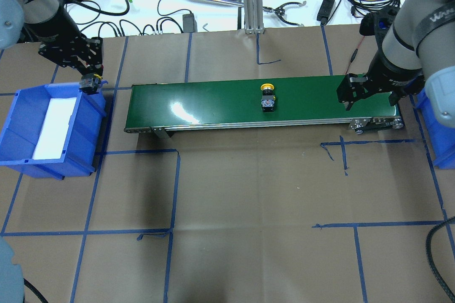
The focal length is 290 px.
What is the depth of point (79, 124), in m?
0.828
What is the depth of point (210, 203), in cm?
82.4
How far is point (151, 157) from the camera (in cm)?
89.2
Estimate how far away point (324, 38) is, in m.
1.041
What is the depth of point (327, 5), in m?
1.215
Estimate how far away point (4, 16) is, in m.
0.384
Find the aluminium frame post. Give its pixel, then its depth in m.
(253, 9), 0.971 m
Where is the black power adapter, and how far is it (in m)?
(326, 7), 1.197 m
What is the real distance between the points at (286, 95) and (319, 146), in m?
0.181
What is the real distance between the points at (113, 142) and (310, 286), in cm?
70.4
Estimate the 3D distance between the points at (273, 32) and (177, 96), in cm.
43.8
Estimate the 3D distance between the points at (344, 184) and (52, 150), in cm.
86.7
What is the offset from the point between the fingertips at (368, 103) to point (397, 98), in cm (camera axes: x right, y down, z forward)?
4.2, -0.5, -3.6
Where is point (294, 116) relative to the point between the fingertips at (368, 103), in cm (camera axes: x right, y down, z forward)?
-12.2, 0.0, 23.1
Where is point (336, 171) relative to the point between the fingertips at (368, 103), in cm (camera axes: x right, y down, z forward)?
-0.2, 15.6, 23.1
